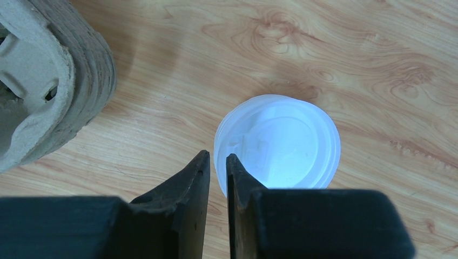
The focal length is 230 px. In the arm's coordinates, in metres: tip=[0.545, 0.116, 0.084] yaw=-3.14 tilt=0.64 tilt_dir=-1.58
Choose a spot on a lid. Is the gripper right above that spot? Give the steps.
Lid: pixel (286, 143)
Spot straight below the gripper: (219, 142)
Gap right in the picture ≈ 0.051 m
Gap up in the picture ≈ 0.000 m
Picture right, in the arm's axes = (cos(yaw), sin(yaw)) = (cos(-3.14), sin(-3.14)) = (-1.000, -0.002)
Picture up, in the arm's axes = (-sin(yaw), cos(yaw)) = (0.002, -1.000)
Move = gap right × picture right + gap up × picture up = 0.051 × (-1.000, -0.002) + 0.000 × (0.002, -1.000) = (-0.051, 0.000) m
Target = tip + move = (0.545, 0.116) + (-0.051, 0.000) = (0.494, 0.116) m
Length of the move = √((-0.051)² + 0.000²) = 0.051 m
Lined up (within 0.02 m)? 0.051 ≥ 0.02, so no
